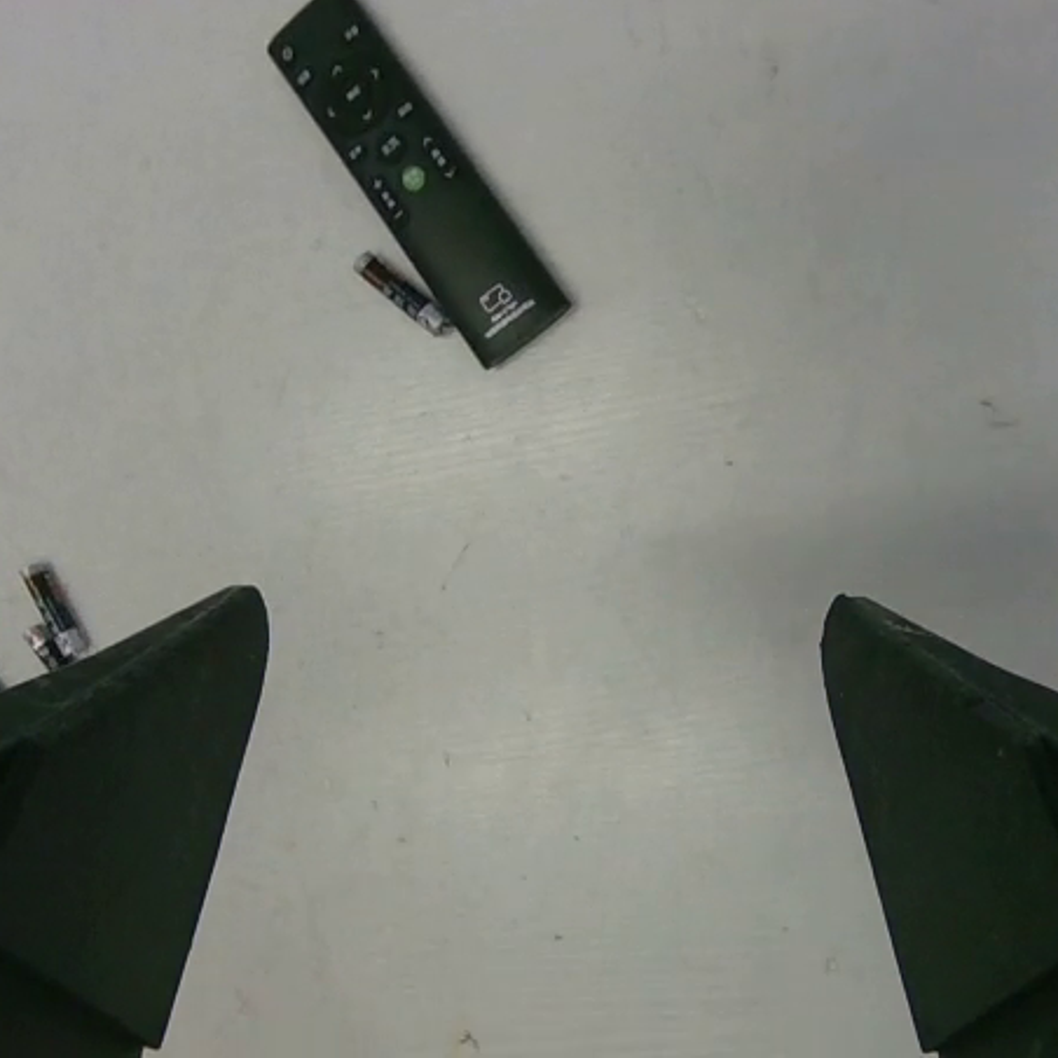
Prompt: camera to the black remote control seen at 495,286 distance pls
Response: Its depth is about 32.9 cm.

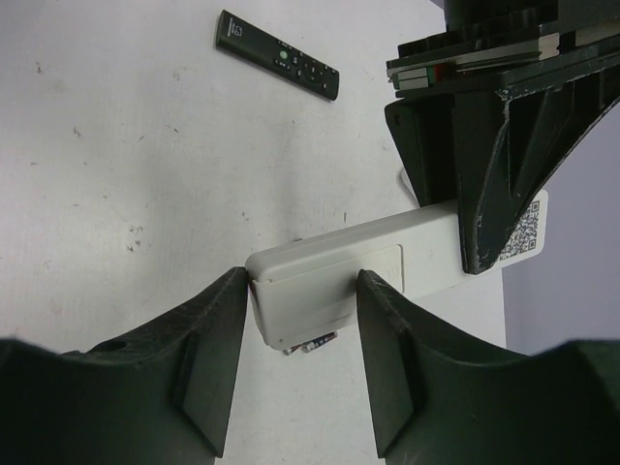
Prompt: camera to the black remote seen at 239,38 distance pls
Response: Its depth is about 38.1 cm.

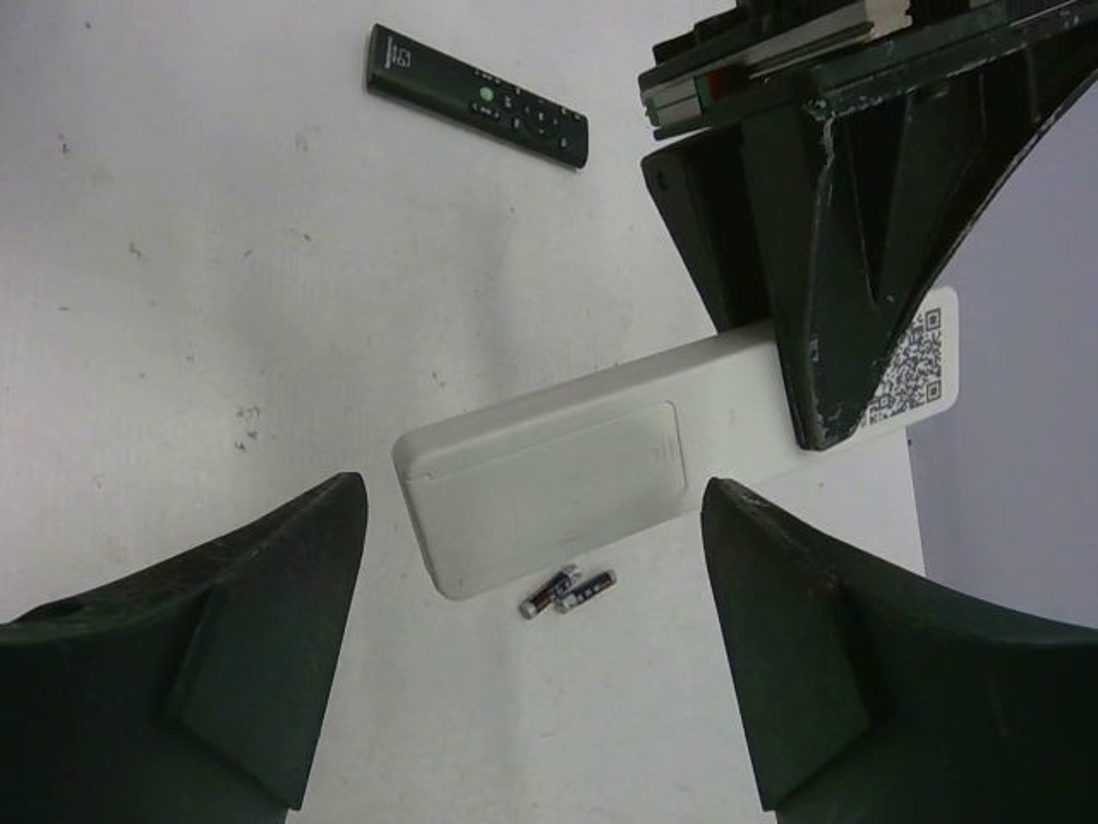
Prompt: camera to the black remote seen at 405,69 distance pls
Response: Its depth is about 38.6 cm.

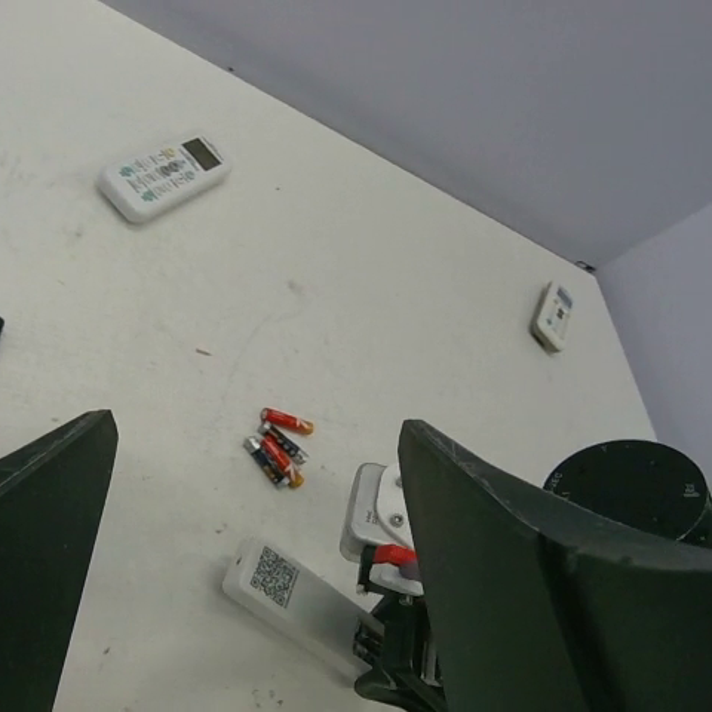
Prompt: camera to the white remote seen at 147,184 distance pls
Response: Its depth is about 44.9 cm.

